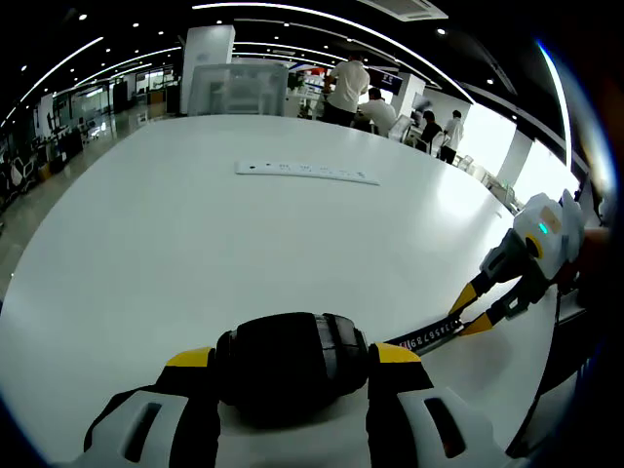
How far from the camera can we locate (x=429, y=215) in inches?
14.32

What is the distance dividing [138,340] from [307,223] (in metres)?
0.230

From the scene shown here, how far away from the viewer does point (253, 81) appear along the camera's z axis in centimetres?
71.1

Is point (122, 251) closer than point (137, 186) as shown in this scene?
Yes

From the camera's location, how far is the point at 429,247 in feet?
0.937

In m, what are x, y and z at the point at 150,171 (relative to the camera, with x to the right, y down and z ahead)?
(-0.281, -0.143, 0.298)

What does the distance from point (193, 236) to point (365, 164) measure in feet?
1.447

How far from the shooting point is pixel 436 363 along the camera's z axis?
153 mm

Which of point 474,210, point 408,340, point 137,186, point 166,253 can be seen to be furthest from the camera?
point 474,210

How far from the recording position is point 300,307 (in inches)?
7.08

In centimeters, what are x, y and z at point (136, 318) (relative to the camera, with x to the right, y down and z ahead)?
(-14.6, 6.4, 13.4)

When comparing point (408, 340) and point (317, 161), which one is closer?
point (408, 340)

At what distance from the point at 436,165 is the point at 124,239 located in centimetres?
112.9

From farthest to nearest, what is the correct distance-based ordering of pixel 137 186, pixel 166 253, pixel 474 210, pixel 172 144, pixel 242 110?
pixel 242 110 > pixel 474 210 > pixel 172 144 > pixel 137 186 > pixel 166 253

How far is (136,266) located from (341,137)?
0.691 meters

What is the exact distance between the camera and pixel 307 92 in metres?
2.958

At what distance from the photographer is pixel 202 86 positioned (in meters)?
0.658

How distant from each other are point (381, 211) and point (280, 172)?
0.190 metres

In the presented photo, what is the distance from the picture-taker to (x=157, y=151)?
0.364 meters

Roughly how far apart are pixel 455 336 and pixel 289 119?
2.786ft

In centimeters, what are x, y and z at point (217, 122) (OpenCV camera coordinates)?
(-27.2, -41.7, 56.4)

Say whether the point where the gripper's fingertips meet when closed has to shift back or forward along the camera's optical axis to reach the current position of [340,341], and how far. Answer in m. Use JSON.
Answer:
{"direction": "back", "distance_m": 0.034}

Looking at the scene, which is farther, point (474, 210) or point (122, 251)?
point (474, 210)

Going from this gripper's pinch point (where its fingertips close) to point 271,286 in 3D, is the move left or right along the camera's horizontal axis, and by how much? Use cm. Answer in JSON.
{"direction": "left", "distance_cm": 2.9}

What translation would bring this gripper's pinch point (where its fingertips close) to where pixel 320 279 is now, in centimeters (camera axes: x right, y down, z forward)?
(1.8, -2.6, 9.0)

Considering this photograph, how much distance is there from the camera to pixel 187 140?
1.378ft

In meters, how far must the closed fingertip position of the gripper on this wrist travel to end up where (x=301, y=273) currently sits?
0.096
